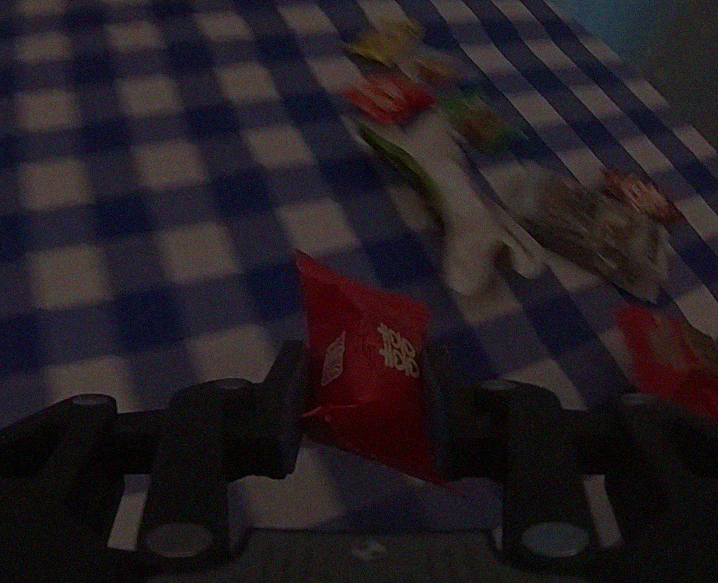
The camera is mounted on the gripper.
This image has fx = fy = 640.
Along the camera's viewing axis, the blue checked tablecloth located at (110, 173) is 0.282 m out.
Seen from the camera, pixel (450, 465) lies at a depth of 0.100 m.
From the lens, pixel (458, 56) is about 0.397 m away.
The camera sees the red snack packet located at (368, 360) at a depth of 0.148 m.
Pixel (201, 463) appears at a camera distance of 0.080 m.
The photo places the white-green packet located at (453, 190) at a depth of 0.286 m.
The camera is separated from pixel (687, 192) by 0.358 m.
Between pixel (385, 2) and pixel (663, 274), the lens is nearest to pixel (663, 274).
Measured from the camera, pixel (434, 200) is 0.291 m away.
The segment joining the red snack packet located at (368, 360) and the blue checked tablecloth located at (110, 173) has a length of 0.192 m.
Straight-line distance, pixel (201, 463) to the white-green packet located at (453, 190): 0.225 m.
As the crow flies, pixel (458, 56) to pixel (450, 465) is 0.351 m.
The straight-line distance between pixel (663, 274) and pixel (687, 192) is 0.105 m.
